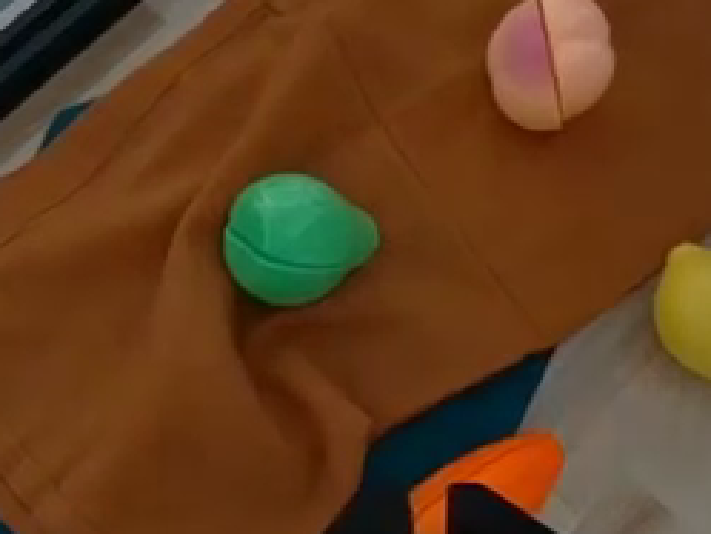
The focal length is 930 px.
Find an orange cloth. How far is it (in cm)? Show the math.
Position in the image: (426, 152)
Opposite edges: (222, 7), (508, 360)
Size in pixels = √((508 − 222)² + (360 − 7)²) = 454 px
Actual size ≈ 20.3 cm
Distance from the camera = focal length × actual size ÷ size in pixels = 930 × 20.3 ÷ 454 = 41.6 cm
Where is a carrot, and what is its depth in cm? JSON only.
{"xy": [521, 464], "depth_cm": 33.5}
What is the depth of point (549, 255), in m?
0.385
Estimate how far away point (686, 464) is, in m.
0.371
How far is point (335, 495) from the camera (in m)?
0.345
